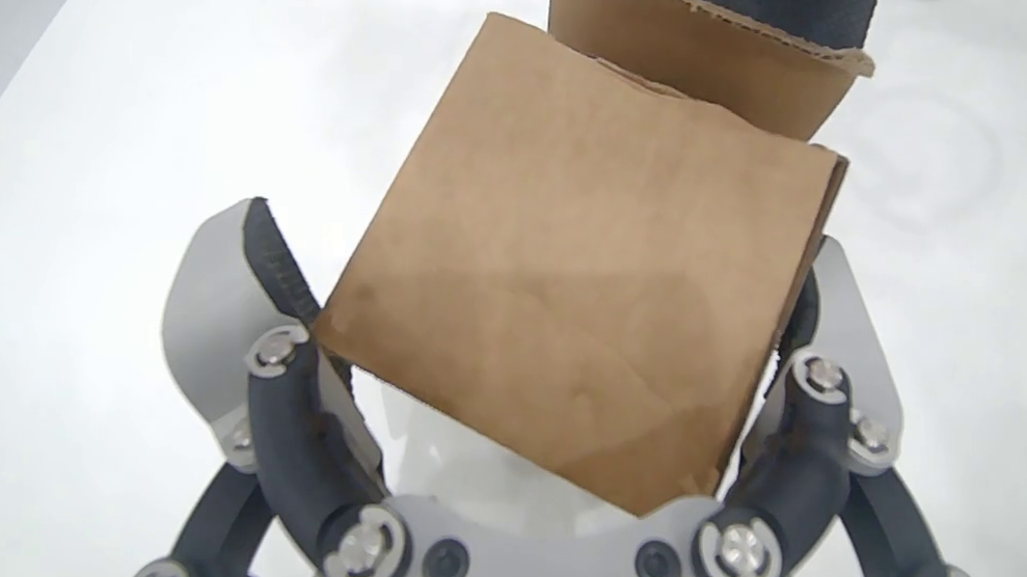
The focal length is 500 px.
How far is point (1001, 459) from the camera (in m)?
0.161
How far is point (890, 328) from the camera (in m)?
0.177
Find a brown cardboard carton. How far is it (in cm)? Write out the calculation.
Pixel: (580, 265)
Edges: (427, 123), (790, 304)
Span in pixels = √((790 - 427)² + (304 - 123)²) = 406 px
Physical span ≈ 8.6 cm
Distance = focal length × physical span / span in pixels = 500 × 8.6 / 406 = 10.6 cm
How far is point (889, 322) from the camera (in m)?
0.177
